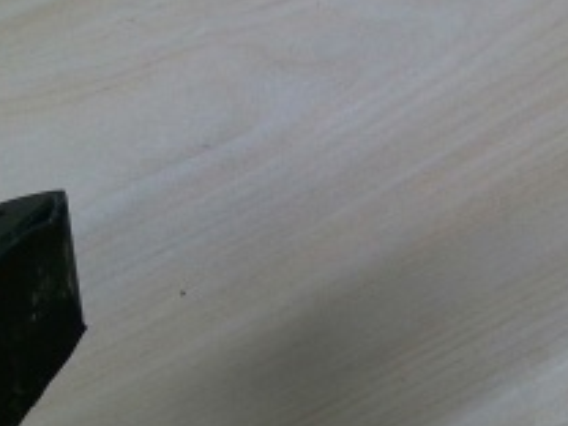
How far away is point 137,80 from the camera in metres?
0.16

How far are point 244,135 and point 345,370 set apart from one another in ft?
0.21

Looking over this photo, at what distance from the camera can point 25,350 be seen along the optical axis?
8.2cm

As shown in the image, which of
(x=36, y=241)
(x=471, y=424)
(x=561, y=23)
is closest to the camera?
(x=36, y=241)

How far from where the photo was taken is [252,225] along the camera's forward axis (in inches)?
5.96

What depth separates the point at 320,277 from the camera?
0.15 meters

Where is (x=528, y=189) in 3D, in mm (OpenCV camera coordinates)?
(63, -6, 149)

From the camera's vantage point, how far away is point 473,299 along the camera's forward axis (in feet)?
0.47

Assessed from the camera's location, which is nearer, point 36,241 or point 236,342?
point 36,241

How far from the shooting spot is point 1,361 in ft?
0.25

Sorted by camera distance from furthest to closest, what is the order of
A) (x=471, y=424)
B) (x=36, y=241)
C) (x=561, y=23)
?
(x=561, y=23)
(x=471, y=424)
(x=36, y=241)

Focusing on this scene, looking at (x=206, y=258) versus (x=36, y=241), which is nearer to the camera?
(x=36, y=241)

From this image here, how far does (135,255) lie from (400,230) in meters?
0.07

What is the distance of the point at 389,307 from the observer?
14.4 centimetres

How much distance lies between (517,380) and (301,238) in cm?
6.2

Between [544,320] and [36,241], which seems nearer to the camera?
[36,241]

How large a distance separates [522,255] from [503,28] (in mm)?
63

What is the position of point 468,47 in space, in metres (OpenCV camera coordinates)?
(0.051, -0.045, 0.159)

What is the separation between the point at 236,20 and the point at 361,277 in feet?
0.26

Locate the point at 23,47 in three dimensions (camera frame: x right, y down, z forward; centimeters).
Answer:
(-7.1, -4.5, 16.8)

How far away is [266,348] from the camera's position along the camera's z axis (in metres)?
0.14

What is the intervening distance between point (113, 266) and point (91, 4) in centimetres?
7.5

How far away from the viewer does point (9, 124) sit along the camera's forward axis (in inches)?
6.39
